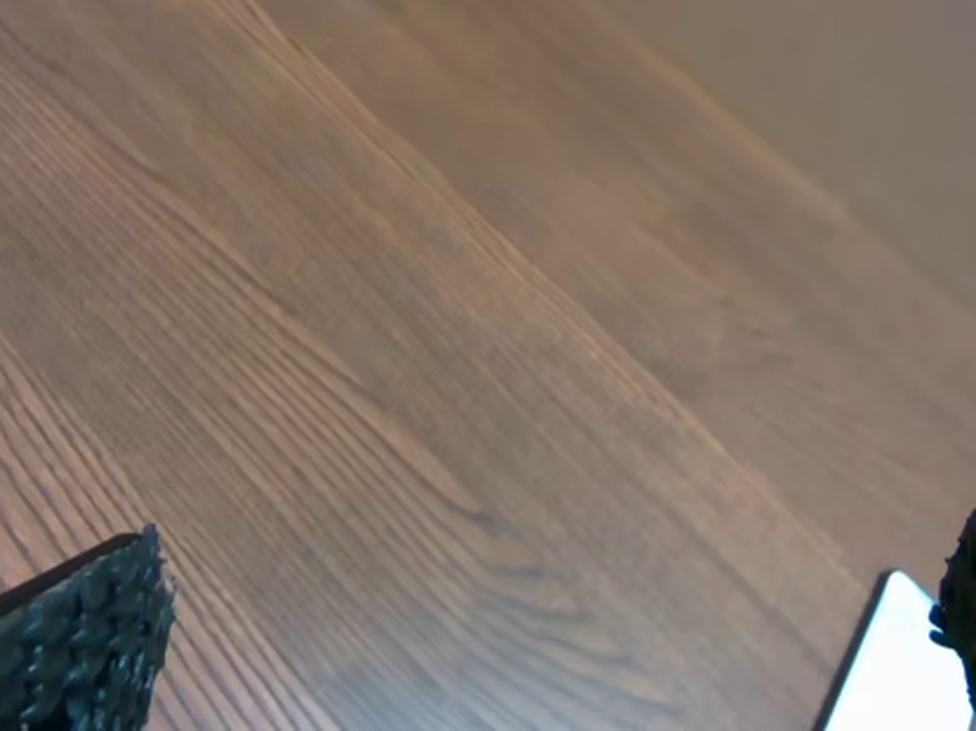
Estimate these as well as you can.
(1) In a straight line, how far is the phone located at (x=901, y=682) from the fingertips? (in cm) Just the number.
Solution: 43.4
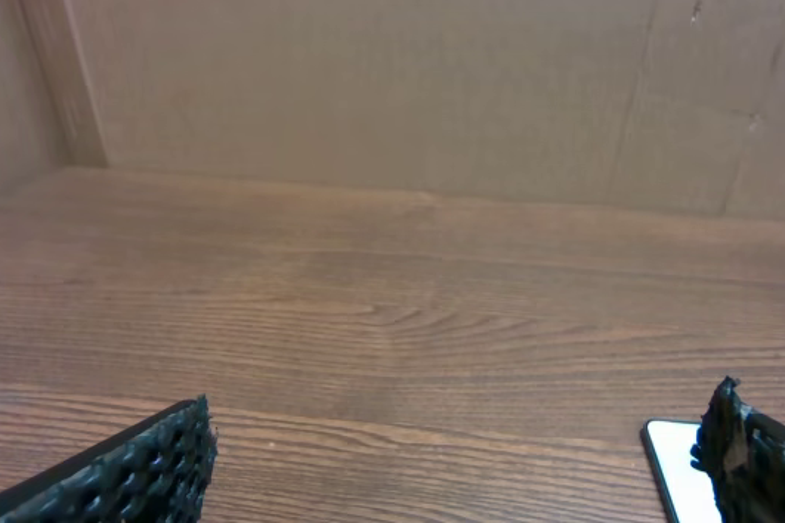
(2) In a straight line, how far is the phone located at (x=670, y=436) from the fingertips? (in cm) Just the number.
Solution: 25.6
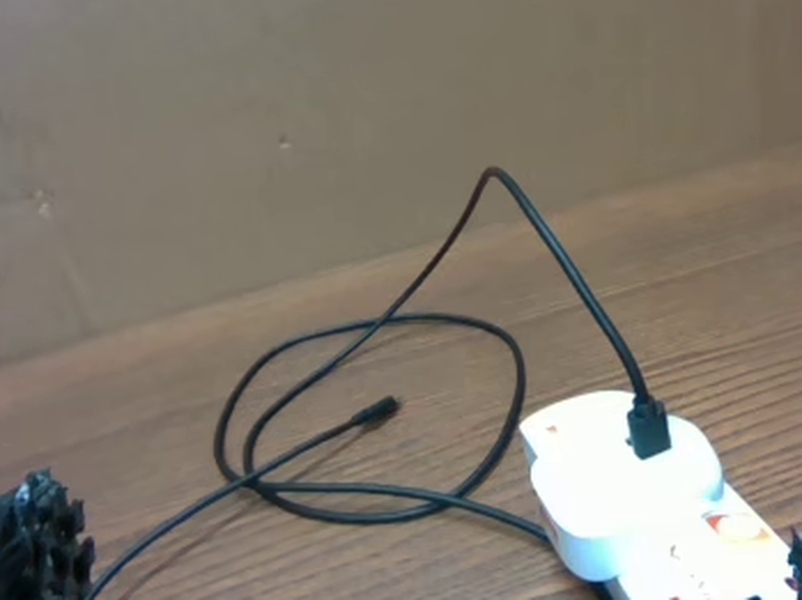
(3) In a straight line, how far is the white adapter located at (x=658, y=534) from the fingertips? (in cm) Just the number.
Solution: 20.1
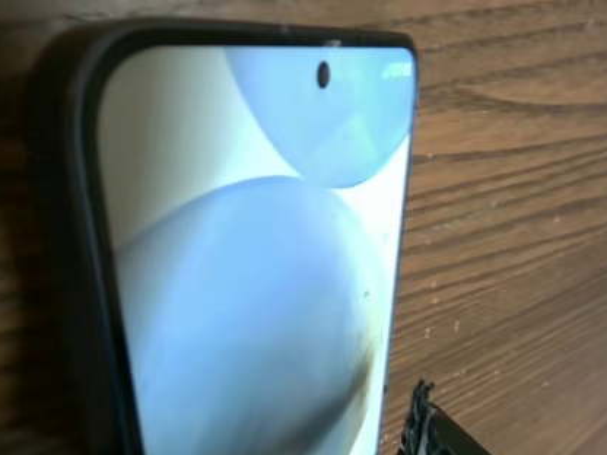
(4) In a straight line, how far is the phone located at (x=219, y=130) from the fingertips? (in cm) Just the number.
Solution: 6.1
